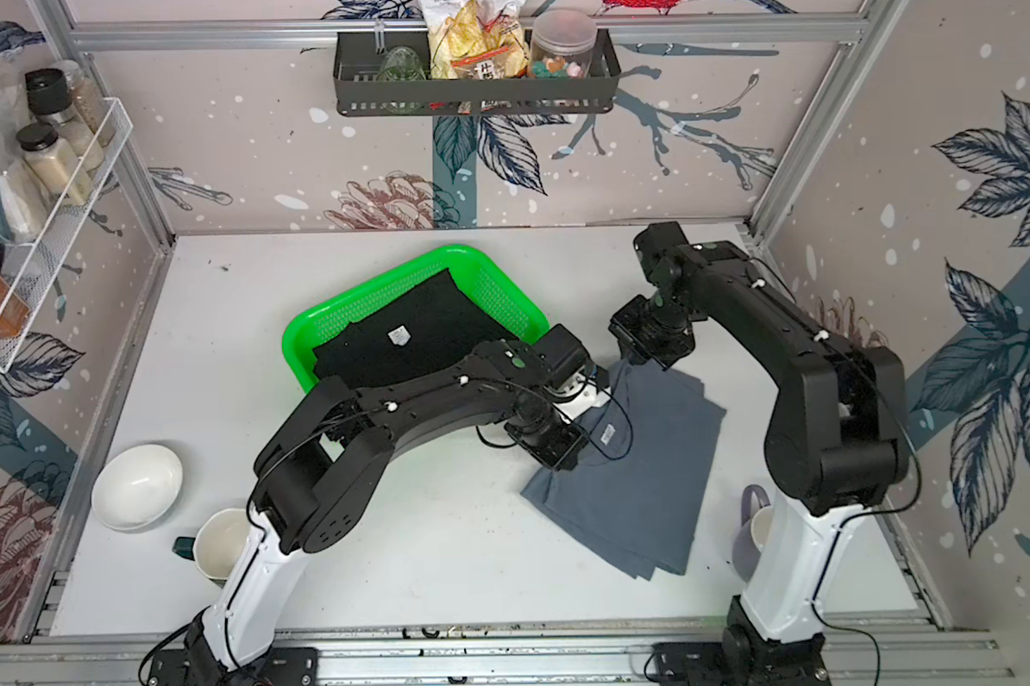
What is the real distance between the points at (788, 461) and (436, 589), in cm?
47.6
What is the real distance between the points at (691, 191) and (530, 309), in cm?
49.5
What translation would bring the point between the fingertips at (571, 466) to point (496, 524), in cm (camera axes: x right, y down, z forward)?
-10.4, 8.0, -0.1
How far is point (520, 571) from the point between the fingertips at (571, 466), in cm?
15.4
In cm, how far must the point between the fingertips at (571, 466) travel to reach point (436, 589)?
24.2
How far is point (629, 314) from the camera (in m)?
0.88
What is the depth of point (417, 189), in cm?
122.1
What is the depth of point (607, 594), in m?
0.81
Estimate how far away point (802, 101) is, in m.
1.09
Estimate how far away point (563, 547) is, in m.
0.85
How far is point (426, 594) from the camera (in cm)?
81.5
